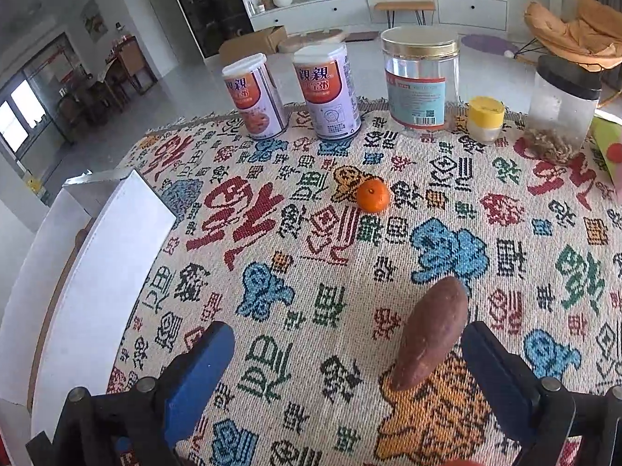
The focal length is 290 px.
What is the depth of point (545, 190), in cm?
25.6
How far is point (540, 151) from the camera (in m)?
0.28
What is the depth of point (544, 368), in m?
0.17
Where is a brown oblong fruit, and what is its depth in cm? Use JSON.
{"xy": [438, 318], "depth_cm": 17.7}
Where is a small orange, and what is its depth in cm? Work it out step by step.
Location: (374, 195)
Opposite edges: (366, 181), (379, 212)
Size in the image = √((379 − 366)² + (212 − 181)²) = 34 px
True size ≈ 3.2 cm
Depth = focal length × true size / size in the image = 290 × 3.2 / 34 = 27.3 cm
